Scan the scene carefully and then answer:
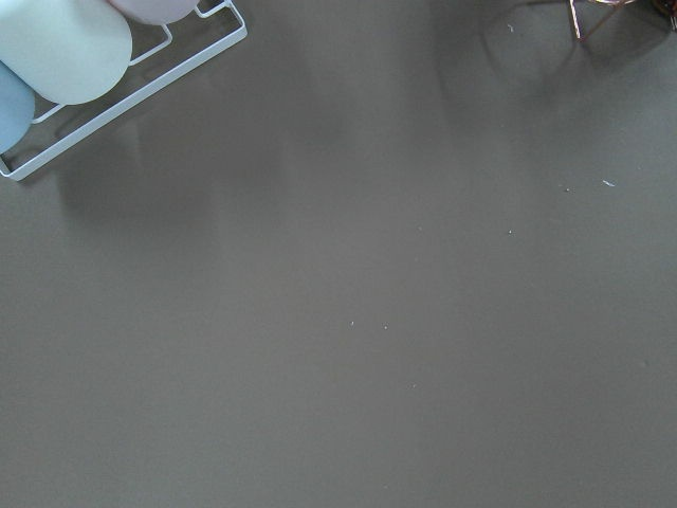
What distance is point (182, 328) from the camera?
1.223 feet

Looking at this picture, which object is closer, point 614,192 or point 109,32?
point 109,32

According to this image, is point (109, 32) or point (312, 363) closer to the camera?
point (109, 32)

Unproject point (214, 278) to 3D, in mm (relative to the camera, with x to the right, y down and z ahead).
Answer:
(-95, 17, 376)

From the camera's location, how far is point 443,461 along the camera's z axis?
0.375 metres

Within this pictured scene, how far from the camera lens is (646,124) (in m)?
0.394

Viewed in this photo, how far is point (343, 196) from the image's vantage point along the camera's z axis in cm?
38.2

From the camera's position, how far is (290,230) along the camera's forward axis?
37.9cm

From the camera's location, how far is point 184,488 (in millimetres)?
367

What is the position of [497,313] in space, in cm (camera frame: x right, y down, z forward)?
(12.3, 4.4, 38.2)

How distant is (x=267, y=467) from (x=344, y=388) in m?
0.082

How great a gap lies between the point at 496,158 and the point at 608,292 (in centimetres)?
13.7

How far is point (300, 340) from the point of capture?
0.376m

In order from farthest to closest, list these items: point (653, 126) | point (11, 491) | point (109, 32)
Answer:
point (653, 126), point (11, 491), point (109, 32)

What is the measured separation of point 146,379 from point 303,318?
0.126 meters

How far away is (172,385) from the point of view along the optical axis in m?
0.371

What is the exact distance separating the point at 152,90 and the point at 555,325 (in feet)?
1.185

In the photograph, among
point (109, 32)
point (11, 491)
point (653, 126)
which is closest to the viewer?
point (109, 32)

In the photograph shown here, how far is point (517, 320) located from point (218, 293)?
9.13 inches

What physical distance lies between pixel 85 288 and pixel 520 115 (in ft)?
1.191

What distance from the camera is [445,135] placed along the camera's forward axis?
0.387m

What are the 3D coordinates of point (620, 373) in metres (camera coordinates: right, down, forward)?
(0.220, 0.091, 0.383)
